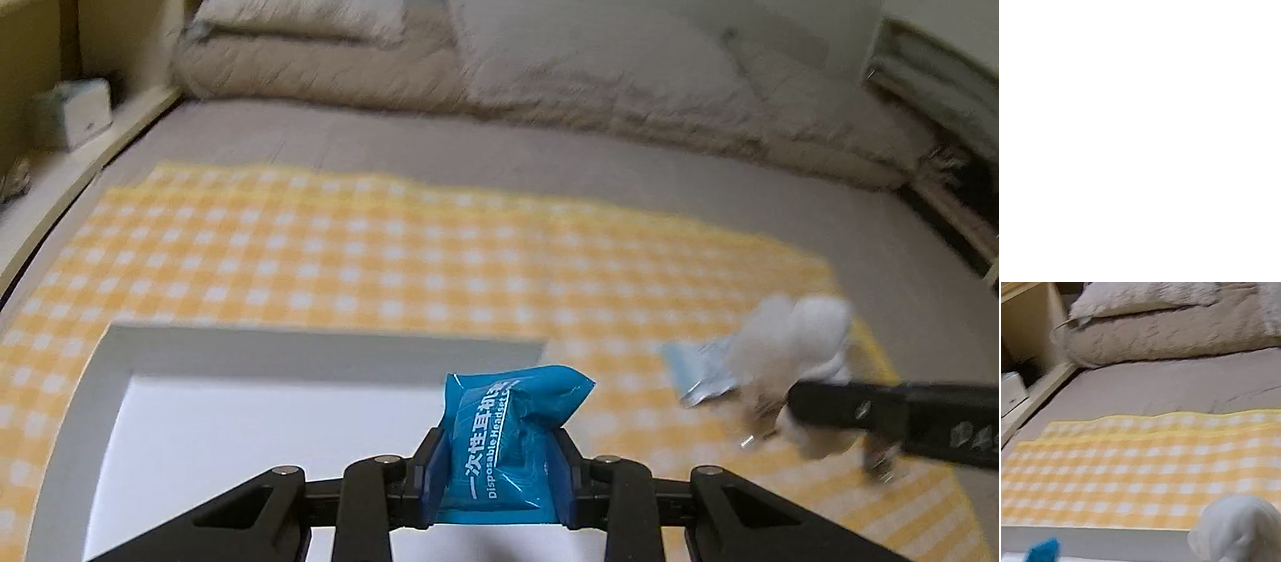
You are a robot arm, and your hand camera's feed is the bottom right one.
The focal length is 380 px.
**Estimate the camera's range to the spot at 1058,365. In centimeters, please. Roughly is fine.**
approximately 107 centimeters

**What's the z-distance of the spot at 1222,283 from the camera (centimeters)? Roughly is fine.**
approximately 89 centimeters

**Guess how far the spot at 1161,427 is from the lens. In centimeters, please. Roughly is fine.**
approximately 62 centimeters

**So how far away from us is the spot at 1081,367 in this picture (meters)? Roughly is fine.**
approximately 1.05 meters

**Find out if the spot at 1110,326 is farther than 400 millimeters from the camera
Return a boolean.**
true

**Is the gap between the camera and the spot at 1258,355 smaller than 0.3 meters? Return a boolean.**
false

